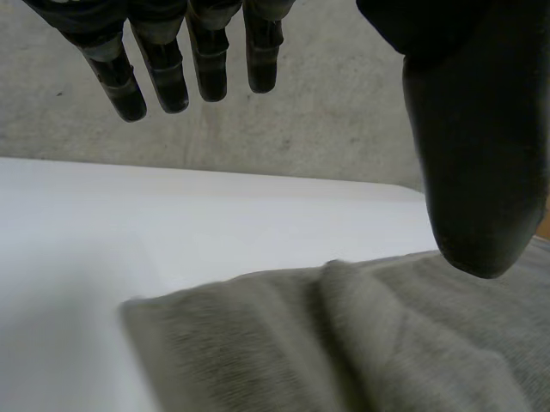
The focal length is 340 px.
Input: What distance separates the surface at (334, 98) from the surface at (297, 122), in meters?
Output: It comes to 0.112 meters.
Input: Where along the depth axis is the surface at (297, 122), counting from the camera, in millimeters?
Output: 738 millimeters or so.
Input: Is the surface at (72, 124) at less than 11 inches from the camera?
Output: no
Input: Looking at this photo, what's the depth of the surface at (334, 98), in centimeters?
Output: The camera is 76.9 centimeters from the surface at (334, 98).
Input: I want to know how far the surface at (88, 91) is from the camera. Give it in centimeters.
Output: Depth: 51.0 centimeters.
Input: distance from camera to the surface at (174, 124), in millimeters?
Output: Approximately 599 millimeters.
